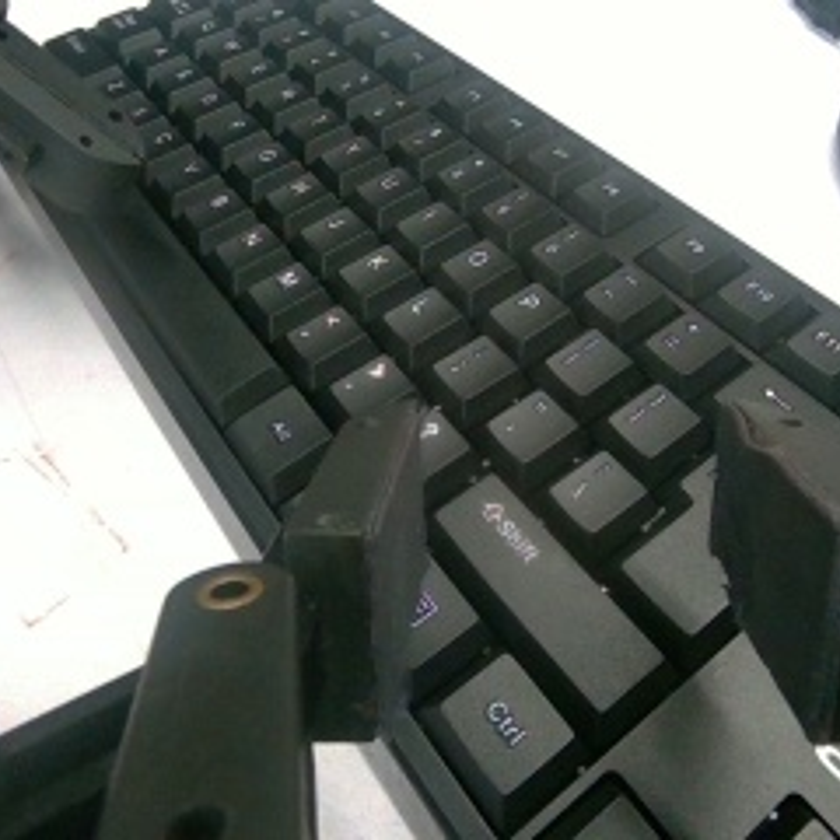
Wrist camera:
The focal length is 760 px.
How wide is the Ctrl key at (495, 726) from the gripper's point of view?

1.7 centimeters

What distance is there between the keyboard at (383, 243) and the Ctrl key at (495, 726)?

12.0 centimeters

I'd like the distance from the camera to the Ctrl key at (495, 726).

11.6 centimeters

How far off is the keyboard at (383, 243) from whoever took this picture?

18.9 centimeters

